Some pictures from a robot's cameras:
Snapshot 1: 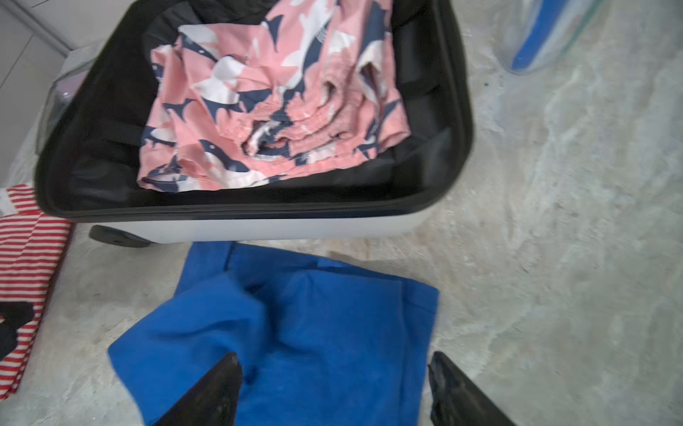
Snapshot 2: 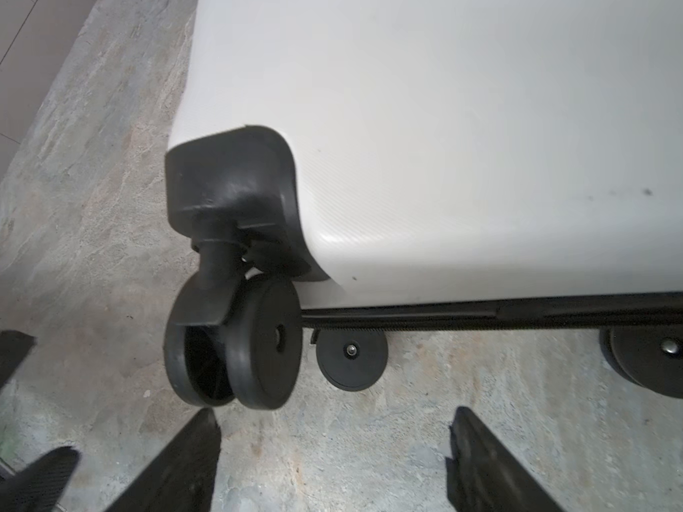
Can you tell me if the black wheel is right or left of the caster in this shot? left
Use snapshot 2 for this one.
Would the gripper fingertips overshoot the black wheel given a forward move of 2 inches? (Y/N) N
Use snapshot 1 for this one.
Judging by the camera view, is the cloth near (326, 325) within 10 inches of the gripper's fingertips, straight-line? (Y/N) Y
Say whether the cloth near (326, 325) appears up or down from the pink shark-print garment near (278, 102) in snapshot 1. down
